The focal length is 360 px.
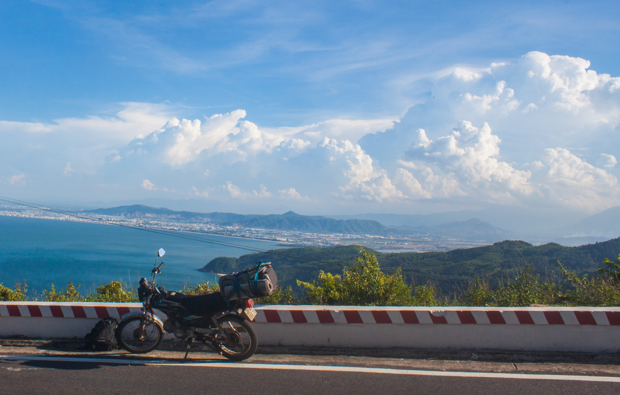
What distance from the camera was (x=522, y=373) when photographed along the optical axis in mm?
4223

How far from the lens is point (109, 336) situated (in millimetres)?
5016

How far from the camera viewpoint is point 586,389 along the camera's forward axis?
3.74 m

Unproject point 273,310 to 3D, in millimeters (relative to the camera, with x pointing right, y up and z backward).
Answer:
(-522, -1608, -5125)

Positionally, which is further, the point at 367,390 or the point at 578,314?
the point at 578,314

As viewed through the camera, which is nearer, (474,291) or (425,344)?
(425,344)

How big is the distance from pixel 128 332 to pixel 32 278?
59.5 metres

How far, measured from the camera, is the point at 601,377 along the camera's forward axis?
13.3 feet

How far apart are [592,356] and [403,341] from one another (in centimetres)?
236

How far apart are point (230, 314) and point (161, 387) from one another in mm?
1156

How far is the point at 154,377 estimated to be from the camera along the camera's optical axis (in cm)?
413

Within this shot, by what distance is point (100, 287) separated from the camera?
8.40 meters

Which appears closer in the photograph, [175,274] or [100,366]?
[100,366]

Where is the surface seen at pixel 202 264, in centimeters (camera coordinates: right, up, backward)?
(-2021, -1268, -6756)

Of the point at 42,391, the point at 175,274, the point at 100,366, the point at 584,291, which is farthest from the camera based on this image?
the point at 175,274

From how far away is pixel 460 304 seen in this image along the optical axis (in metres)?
6.89

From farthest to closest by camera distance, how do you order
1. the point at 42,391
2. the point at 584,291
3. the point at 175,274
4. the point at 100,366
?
the point at 175,274
the point at 584,291
the point at 100,366
the point at 42,391

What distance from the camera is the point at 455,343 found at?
489cm

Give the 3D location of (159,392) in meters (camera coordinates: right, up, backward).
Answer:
(-1.58, -2.03, -3.75)

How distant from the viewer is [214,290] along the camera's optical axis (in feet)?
25.6

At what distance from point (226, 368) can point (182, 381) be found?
566mm

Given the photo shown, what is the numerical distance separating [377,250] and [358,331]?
160 feet

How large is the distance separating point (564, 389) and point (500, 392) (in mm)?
684
